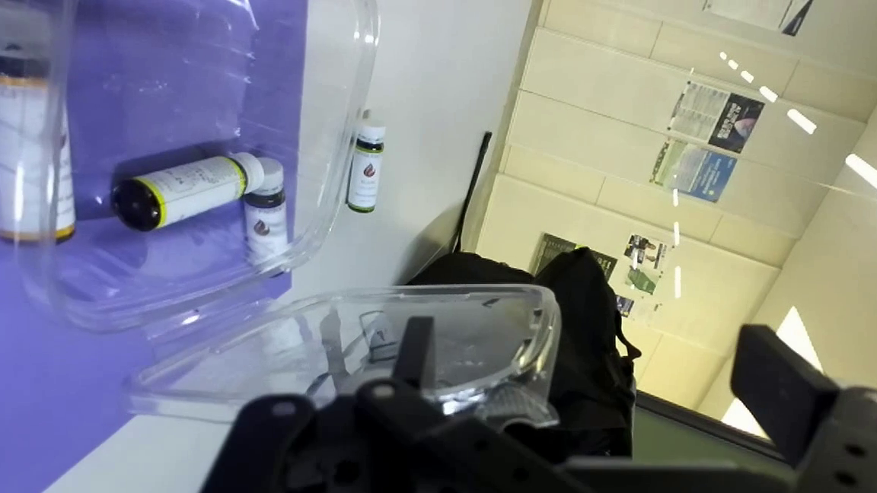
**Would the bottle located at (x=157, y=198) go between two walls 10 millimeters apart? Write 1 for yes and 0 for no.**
0

